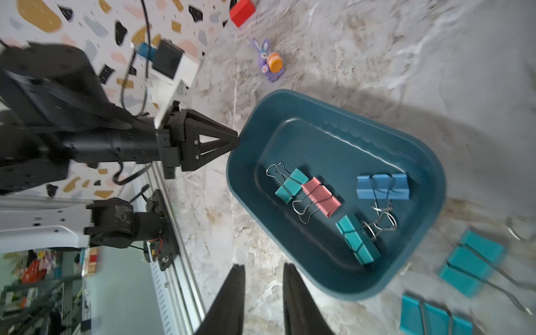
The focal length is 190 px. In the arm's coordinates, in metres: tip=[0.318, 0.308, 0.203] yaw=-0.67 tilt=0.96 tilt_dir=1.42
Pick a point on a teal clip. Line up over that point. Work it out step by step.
Teal clip: pixel (363, 248)
Going straight down, the gripper lands at: (347, 251)
Gap right in the image ~ 0.021 m
Gap up in the image ~ 0.005 m
Image right, in the arm's axes = (cos(yaw), sin(yaw)) = (cos(-0.67), sin(-0.67)) = (0.784, -0.621)
Image up, in the arm's axes = (-sin(yaw), cos(yaw)) = (0.621, 0.784)
Move = gap right * image right + gap up * image up = 0.021 * (0.784, -0.621) + 0.005 * (0.621, 0.784) = (0.020, -0.009) m
Target = tip + move = (0.318, 0.308) + (0.020, -0.009) = (0.338, 0.299) m
Distance to move = sqrt(0.020**2 + (-0.009)**2) = 0.022 m
Lined up before the move (within 0.02 m)? 0.022 >= 0.02, so no
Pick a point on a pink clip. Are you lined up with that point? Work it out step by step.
Pink clip: pixel (315, 190)
Going straight down, the gripper lands at: (347, 251)
Gap right in the image ~ -0.030 m
Gap up in the image ~ 0.073 m
Image right, in the arm's axes = (cos(yaw), sin(yaw)) = (cos(-0.67), sin(-0.67)) = (0.784, -0.621)
Image up, in the arm's axes = (-sin(yaw), cos(yaw)) = (0.621, 0.784)
Move = gap right * image right + gap up * image up = -0.030 * (0.784, -0.621) + 0.073 * (0.621, 0.784) = (0.022, 0.076) m
Target = tip + move = (0.318, 0.308) + (0.022, 0.076) = (0.340, 0.384) m
Distance to move = sqrt(0.022**2 + 0.076**2) = 0.079 m
Lined up (within 0.02 m)? 0.079 >= 0.02, so no
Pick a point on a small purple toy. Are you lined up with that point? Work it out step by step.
Small purple toy: pixel (270, 60)
Going straight down, the gripper lands at: (347, 251)
Gap right in the image ~ -0.082 m
Gap up in the image ~ 0.291 m
Image right, in the arm's axes = (cos(yaw), sin(yaw)) = (cos(-0.67), sin(-0.67)) = (0.784, -0.621)
Image up, in the arm's axes = (-sin(yaw), cos(yaw)) = (0.621, 0.784)
Move = gap right * image right + gap up * image up = -0.082 * (0.784, -0.621) + 0.291 * (0.621, 0.784) = (0.116, 0.279) m
Target = tip + move = (0.318, 0.308) + (0.116, 0.279) = (0.434, 0.587) m
Distance to move = sqrt(0.116**2 + 0.279**2) = 0.302 m
Lined up (within 0.02 m)? 0.302 >= 0.02, so no
